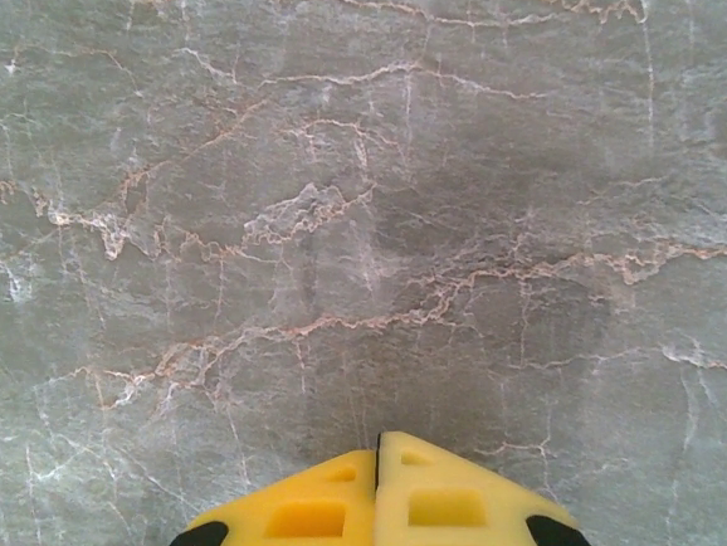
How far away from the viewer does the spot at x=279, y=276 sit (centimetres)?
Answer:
9.8 cm
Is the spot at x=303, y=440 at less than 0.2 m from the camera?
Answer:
yes
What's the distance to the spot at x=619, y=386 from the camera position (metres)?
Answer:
0.090 m
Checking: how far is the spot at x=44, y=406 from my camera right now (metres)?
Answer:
0.110 m
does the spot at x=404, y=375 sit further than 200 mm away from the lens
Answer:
no
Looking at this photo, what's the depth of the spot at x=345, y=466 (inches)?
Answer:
3.0 in
